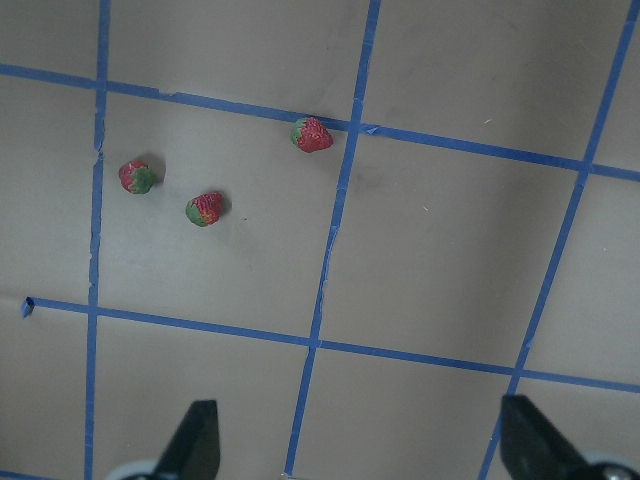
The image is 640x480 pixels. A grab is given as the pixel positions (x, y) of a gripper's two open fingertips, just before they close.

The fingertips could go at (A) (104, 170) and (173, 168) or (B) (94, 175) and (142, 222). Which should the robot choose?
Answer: A

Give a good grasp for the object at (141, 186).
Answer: [[128, 151], [151, 200]]

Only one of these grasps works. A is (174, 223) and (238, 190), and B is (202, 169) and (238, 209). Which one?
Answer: A

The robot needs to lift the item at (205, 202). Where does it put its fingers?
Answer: [[188, 189], [224, 228]]

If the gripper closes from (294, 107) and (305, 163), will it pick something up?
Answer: Yes

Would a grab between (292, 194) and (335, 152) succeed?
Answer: No

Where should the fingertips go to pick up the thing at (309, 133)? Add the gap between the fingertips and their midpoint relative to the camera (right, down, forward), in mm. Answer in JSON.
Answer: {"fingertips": [[282, 124], [342, 144]], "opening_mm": 60, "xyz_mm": [-8, -102, 443]}

